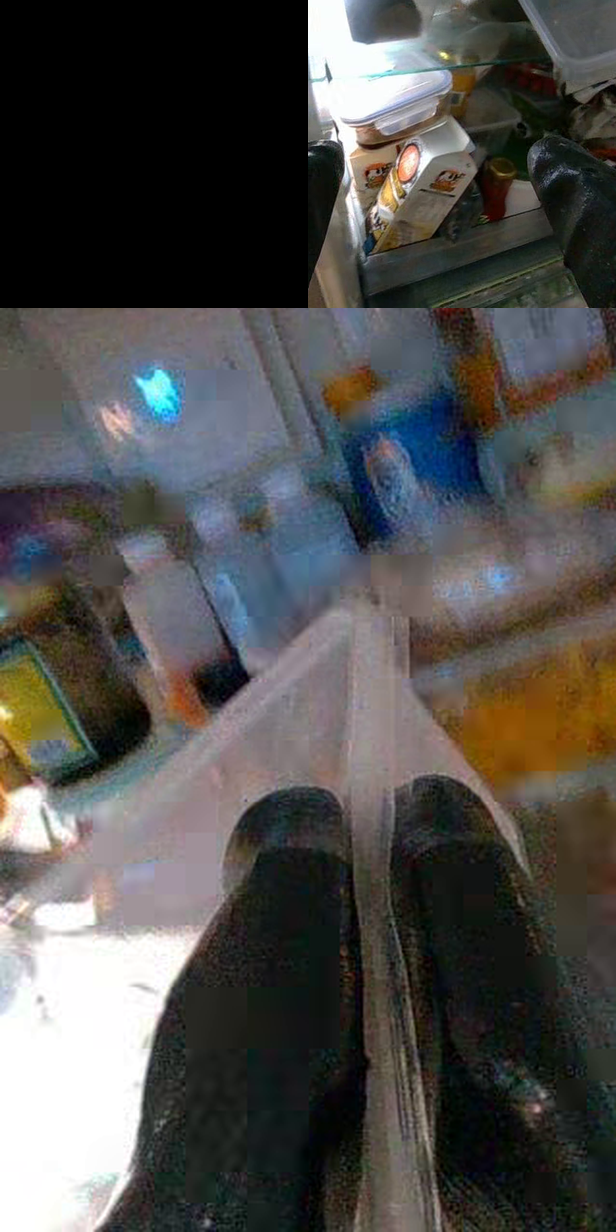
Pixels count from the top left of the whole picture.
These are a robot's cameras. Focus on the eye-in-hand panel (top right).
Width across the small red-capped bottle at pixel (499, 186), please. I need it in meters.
0.043
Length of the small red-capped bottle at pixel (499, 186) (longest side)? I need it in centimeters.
8.8
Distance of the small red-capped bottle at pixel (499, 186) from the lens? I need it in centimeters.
41.7
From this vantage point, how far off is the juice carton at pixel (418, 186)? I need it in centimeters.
35.2
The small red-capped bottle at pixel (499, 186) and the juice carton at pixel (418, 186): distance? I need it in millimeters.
128
